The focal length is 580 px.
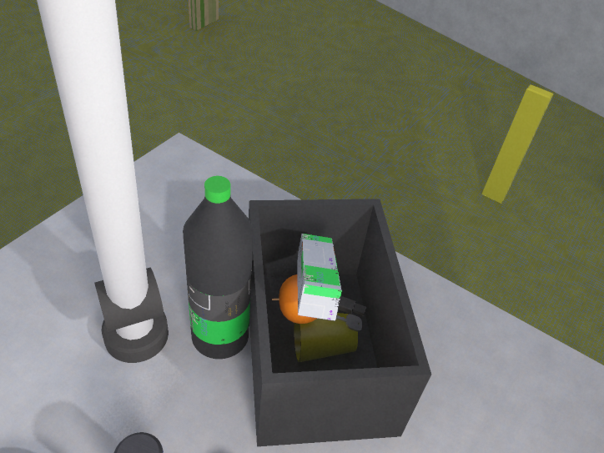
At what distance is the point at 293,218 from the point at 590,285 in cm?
143.3

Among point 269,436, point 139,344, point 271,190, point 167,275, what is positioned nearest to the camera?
point 269,436

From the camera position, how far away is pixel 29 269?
94.8 centimetres

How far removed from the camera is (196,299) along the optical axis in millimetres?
775

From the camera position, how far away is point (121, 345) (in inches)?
32.52

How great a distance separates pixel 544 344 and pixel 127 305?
2.132 feet

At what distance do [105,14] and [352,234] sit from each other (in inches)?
22.55

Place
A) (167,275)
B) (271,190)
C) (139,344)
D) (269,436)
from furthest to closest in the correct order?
(271,190) > (167,275) > (139,344) > (269,436)

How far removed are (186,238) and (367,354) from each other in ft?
1.157

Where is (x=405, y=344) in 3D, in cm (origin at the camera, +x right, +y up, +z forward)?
(13.2, -15.0, 74.0)

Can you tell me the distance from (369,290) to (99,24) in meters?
0.602

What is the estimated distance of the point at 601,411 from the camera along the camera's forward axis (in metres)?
0.863

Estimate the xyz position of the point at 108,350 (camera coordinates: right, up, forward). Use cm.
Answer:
(-28.4, -18.2, 84.8)

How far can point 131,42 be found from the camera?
2.727m

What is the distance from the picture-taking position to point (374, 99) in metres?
2.574

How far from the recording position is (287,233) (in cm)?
90.5

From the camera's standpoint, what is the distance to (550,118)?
8.507ft

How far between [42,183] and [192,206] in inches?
46.28

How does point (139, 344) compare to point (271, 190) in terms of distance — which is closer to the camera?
point (139, 344)

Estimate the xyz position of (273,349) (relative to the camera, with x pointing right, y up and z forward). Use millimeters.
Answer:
(-44, -186, 882)

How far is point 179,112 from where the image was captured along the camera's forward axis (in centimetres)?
238.0

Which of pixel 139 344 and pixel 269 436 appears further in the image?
pixel 139 344
